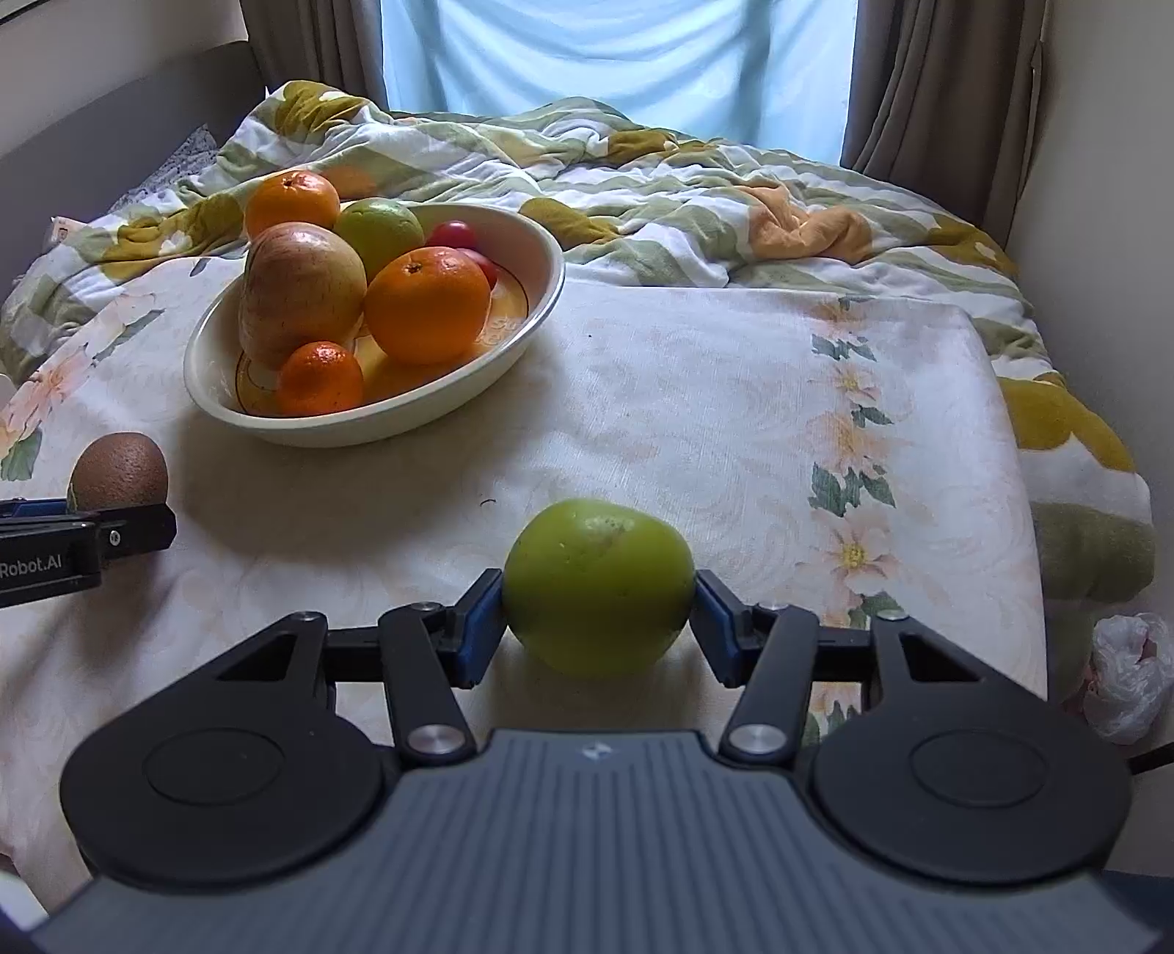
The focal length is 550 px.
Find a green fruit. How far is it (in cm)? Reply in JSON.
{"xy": [599, 584], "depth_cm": 11.4}
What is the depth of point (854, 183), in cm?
92.6
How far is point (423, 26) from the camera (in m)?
1.17
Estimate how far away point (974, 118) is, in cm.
82.7
